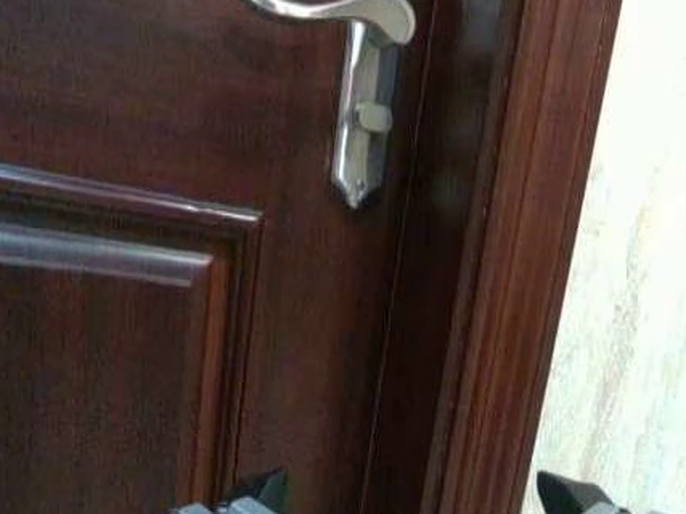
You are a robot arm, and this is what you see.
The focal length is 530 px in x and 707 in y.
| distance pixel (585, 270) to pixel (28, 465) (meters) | 0.425 |
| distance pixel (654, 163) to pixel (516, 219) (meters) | 0.138 |
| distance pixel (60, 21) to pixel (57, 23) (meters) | 0.002 |
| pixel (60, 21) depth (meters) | 0.354 |
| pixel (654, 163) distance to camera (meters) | 0.388 |
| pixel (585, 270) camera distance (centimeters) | 38.3 |
